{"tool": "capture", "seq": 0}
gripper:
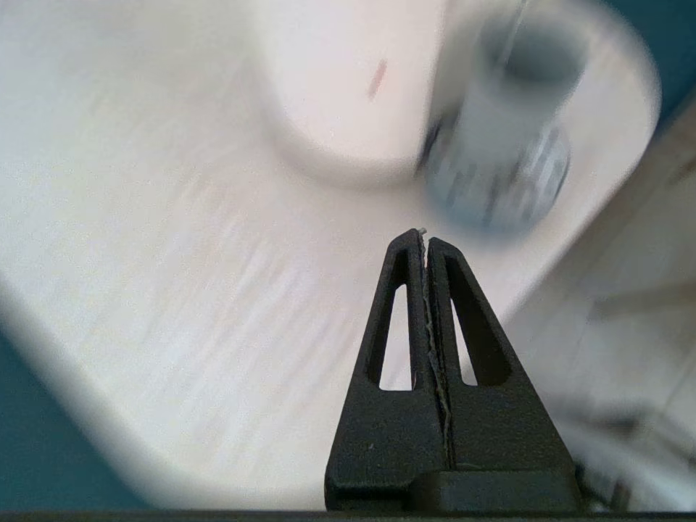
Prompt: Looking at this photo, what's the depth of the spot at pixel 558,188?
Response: Relative to the camera, the spot at pixel 558,188 sits at a depth of 0.424 m.

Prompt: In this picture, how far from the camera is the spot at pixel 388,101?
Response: The depth at the spot at pixel 388,101 is 0.404 m.

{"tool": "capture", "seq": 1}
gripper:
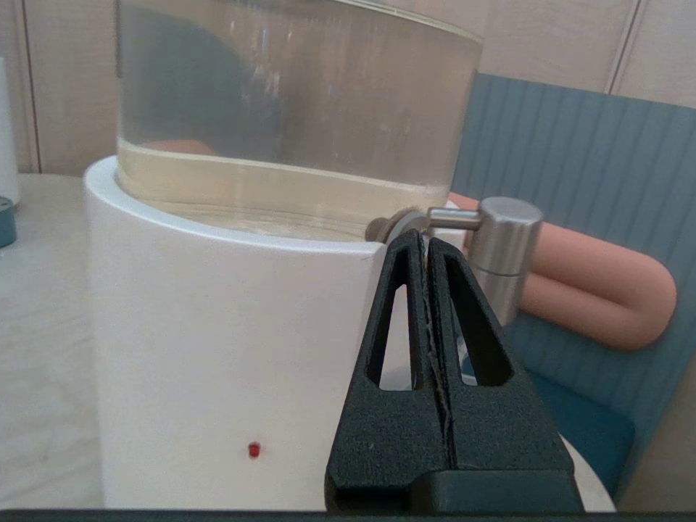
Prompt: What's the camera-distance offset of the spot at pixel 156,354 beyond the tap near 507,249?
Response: Measured from the camera, the spot at pixel 156,354 sits behind the tap near 507,249 by 0.043 m.

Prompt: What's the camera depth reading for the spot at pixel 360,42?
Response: Along the camera's viewing axis, the spot at pixel 360,42 is 0.195 m out.

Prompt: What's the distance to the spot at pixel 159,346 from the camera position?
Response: Measured from the camera, the spot at pixel 159,346 is 0.225 m away.

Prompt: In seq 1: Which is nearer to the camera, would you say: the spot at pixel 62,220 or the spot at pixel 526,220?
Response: Of the spot at pixel 62,220 and the spot at pixel 526,220, the camera is closer to the spot at pixel 526,220.

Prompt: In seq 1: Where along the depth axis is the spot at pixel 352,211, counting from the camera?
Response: Seen from the camera, the spot at pixel 352,211 lies at a depth of 0.224 m.

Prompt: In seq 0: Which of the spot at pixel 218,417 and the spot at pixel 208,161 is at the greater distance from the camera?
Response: In terms of distance to the camera, between the spot at pixel 218,417 and the spot at pixel 208,161 the larger belongs to the spot at pixel 208,161.

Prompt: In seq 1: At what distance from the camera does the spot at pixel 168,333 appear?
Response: Relative to the camera, the spot at pixel 168,333 sits at a depth of 0.220 m.

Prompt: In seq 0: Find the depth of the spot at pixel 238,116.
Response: The camera sees the spot at pixel 238,116 at a depth of 0.506 m.

